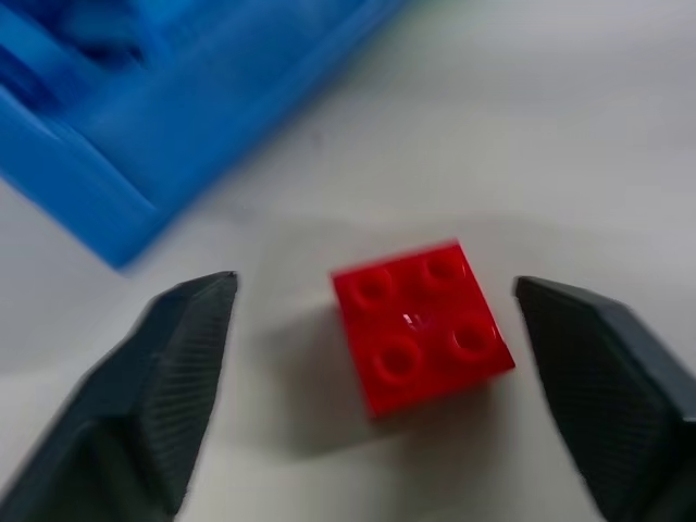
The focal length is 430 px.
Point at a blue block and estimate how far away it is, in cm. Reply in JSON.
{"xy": [114, 160], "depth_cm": 11.2}
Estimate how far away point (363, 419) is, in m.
0.107
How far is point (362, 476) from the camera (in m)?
0.100
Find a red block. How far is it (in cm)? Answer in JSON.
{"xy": [419, 323], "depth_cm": 9.8}
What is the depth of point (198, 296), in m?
0.080
